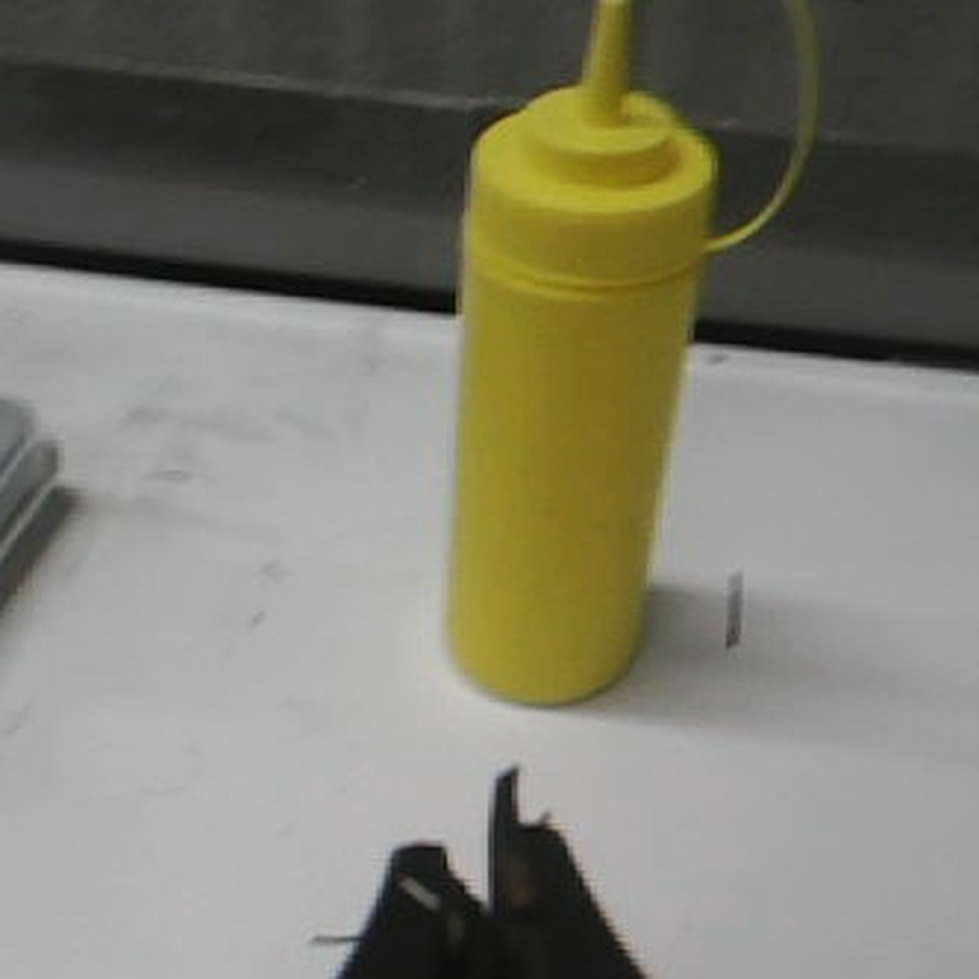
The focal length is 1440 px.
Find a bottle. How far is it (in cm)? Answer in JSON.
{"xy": [592, 183], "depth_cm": 34.7}
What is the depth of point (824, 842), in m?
0.405
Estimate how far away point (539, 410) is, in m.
0.375
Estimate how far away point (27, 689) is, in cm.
44.2
